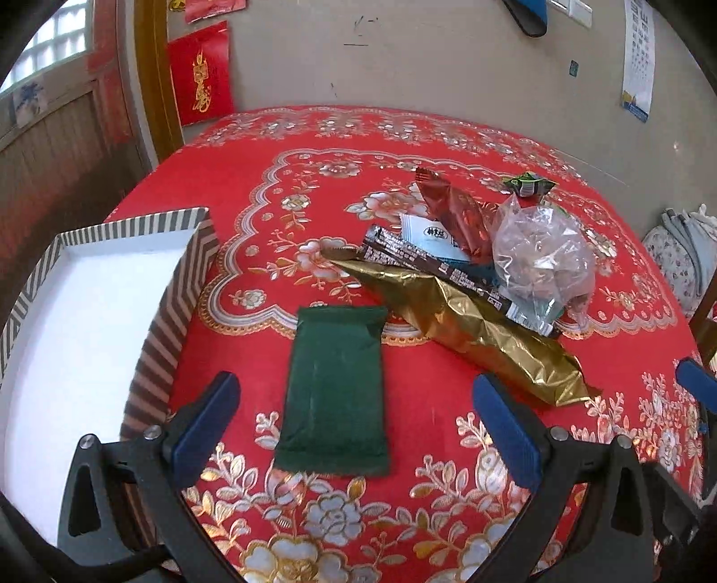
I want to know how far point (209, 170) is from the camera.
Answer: Around 12 in.
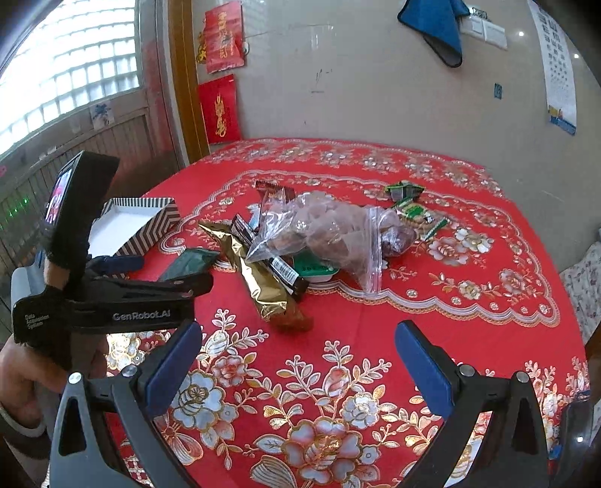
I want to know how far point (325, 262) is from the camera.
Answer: Around 8 in.
